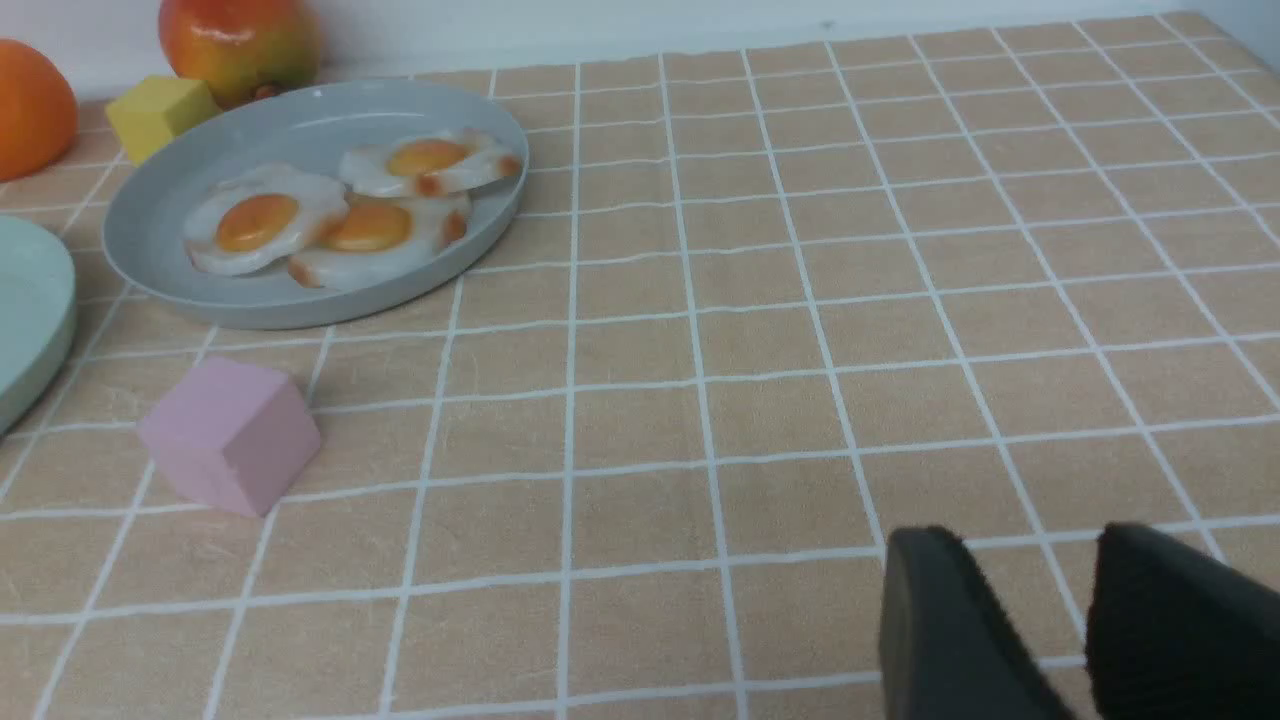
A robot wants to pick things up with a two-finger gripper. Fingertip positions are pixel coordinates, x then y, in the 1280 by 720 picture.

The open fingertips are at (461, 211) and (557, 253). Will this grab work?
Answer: No

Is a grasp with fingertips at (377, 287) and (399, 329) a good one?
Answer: Yes

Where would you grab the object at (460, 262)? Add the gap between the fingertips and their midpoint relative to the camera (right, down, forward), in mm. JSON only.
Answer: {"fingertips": [[363, 277], [379, 355]], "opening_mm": 53, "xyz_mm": [-114, -25, 361]}

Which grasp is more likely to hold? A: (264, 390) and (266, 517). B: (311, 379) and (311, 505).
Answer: A

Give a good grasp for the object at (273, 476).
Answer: [[162, 532], [322, 389]]

